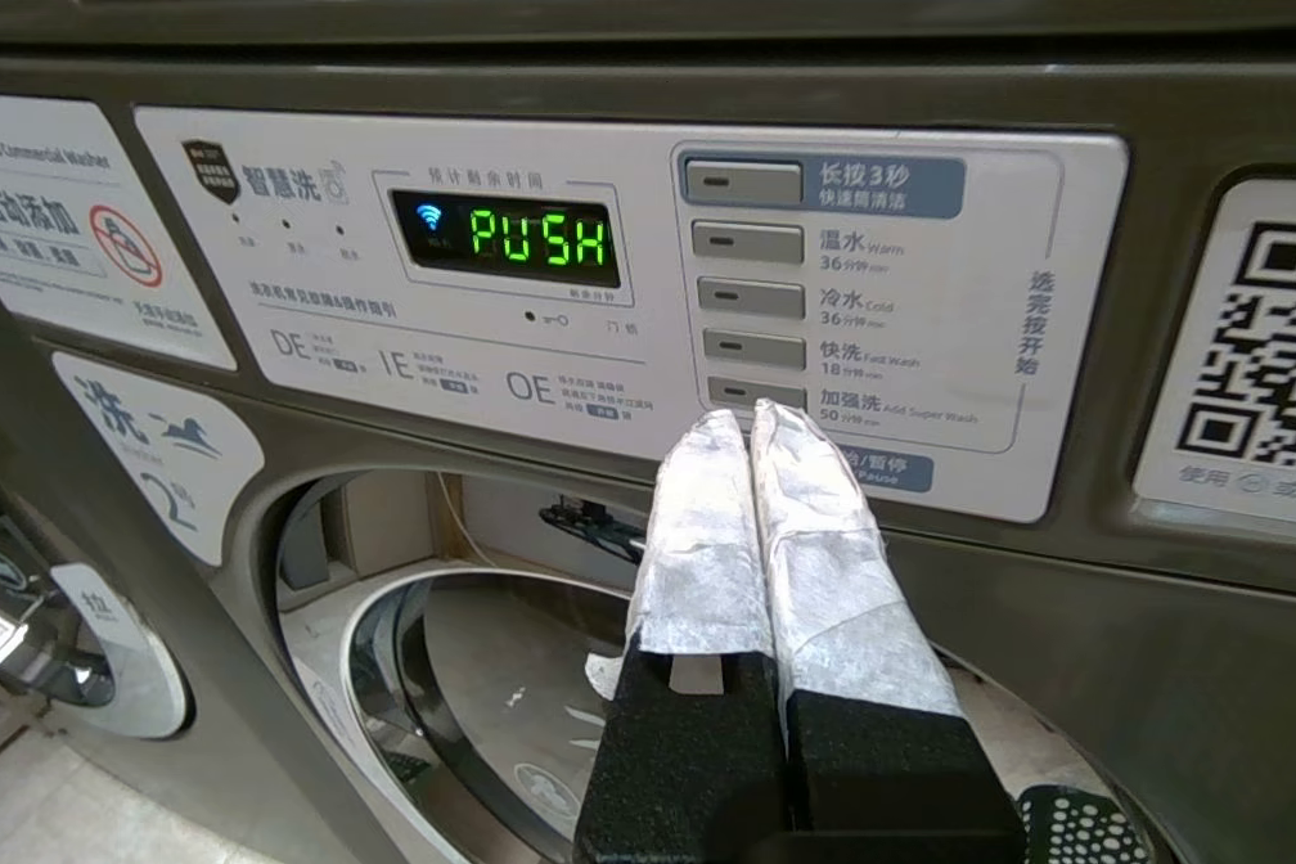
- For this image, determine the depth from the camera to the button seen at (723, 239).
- 21.8cm, roughly.
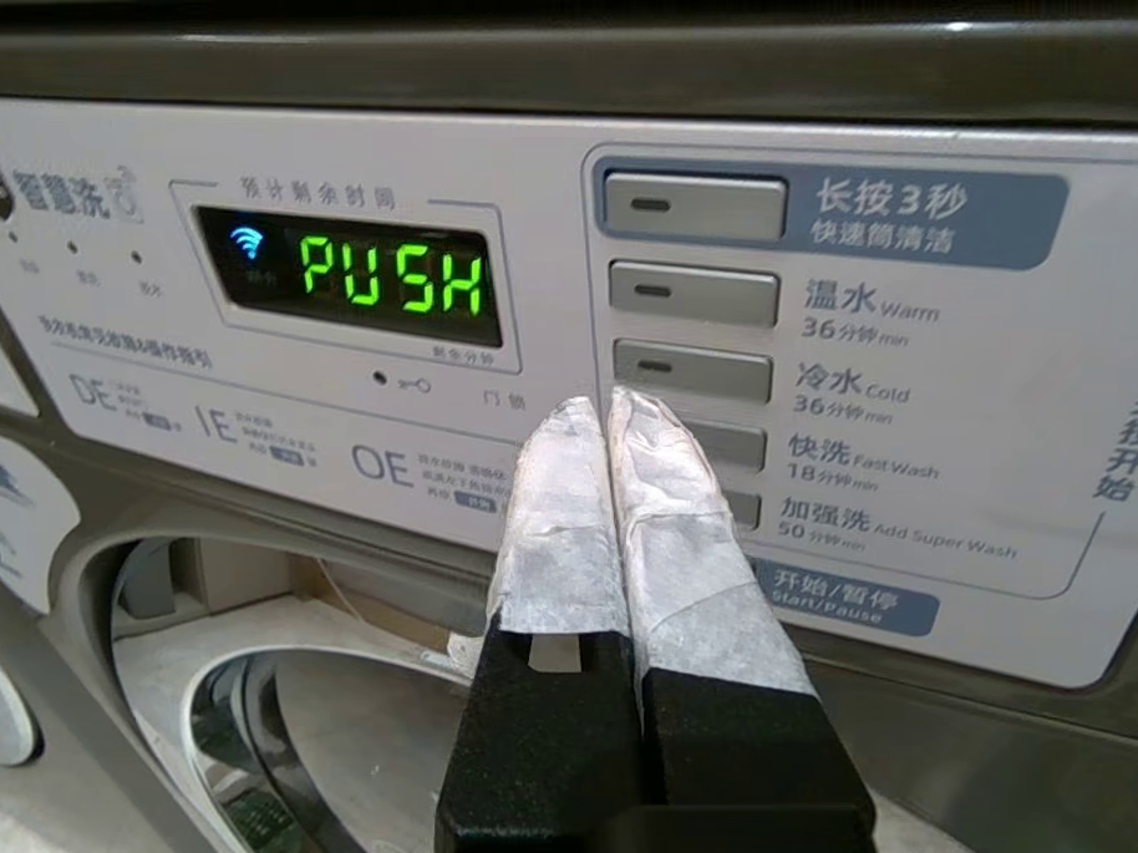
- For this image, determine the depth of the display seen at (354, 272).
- 17.6cm, roughly.
